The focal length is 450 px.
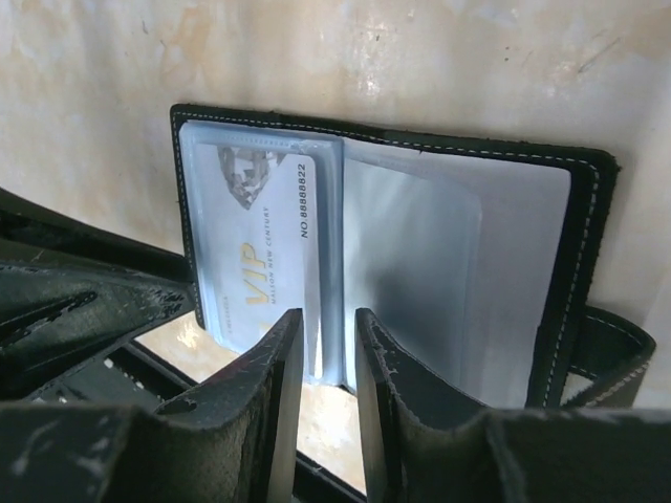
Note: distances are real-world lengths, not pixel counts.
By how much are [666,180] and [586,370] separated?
0.178 ft

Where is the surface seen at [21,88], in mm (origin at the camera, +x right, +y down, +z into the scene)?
(-176, -91, 254)

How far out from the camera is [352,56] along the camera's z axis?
5.26 inches

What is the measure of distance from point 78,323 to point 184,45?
11.1 cm

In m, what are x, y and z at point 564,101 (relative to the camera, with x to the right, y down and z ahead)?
(0.055, -0.036, 0.107)

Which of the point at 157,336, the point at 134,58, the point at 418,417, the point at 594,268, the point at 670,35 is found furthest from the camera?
the point at 157,336

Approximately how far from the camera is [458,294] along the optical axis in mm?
140

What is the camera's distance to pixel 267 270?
0.17m

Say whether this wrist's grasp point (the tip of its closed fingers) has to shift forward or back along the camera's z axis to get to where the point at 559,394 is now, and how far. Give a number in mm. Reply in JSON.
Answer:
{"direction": "back", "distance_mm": 19}

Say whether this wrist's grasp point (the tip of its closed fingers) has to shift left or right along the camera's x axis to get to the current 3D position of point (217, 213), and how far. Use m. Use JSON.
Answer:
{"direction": "left", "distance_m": 0.043}

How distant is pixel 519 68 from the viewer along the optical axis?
110 mm

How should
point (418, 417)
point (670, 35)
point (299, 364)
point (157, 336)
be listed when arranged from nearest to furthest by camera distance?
point (418, 417) < point (670, 35) < point (299, 364) < point (157, 336)

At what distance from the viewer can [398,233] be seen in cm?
14.5

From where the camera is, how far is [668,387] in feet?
0.38

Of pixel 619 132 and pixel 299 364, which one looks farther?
pixel 299 364

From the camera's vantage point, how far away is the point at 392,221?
0.14 metres

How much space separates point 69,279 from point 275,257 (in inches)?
2.80

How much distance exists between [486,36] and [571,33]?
0.02 m

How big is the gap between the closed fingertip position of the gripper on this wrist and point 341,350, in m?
0.03

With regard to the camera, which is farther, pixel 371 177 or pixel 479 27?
pixel 371 177

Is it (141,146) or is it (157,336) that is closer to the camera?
(141,146)

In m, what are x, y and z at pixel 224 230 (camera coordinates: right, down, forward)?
(-0.043, -0.008, 0.177)

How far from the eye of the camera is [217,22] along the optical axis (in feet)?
0.52

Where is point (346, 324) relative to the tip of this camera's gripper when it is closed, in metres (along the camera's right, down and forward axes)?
(0.006, 0.005, 0.016)

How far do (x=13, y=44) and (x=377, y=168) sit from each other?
8.95 inches

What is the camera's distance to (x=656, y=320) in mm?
111

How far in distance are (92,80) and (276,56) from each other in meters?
0.12
